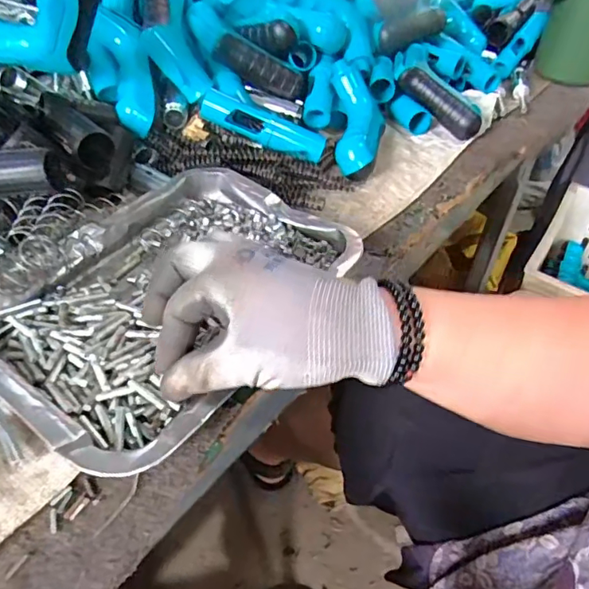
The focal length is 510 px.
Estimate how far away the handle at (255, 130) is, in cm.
49.3
